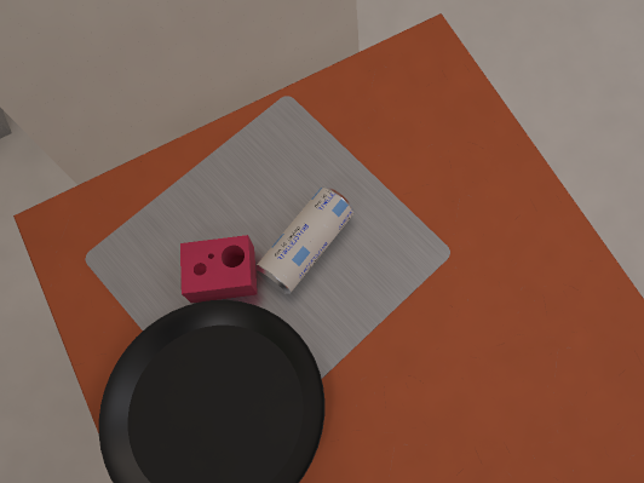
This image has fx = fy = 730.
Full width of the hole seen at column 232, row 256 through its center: 28 mm
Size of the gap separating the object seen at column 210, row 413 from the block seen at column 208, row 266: 6 mm
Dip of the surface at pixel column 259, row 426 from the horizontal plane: 0 deg
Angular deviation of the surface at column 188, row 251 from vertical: 90 deg
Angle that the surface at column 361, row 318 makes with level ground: 0 deg
